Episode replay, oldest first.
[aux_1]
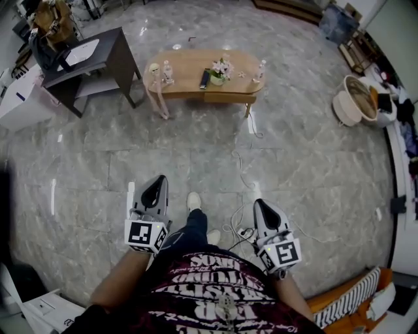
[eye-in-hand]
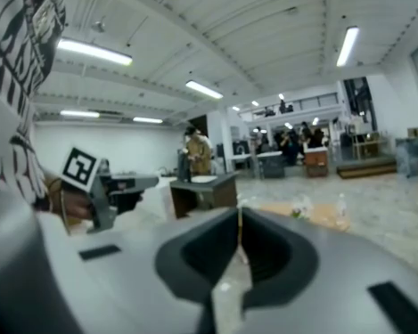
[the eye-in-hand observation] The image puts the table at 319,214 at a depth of 0.88 metres.
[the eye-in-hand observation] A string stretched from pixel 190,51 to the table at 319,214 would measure 2.92 metres.
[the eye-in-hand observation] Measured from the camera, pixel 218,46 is 1.74 metres away.
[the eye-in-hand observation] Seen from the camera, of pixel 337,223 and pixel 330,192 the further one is pixel 330,192.
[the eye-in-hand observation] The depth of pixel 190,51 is 1.85 metres.
